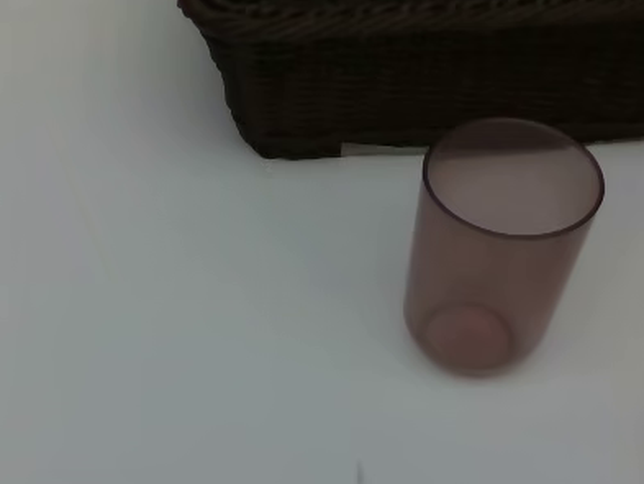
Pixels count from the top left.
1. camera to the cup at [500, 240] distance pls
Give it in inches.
Close to 14.6 in.
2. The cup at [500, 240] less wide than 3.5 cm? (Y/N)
N
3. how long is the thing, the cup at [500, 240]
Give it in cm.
I'd say 11.0 cm.
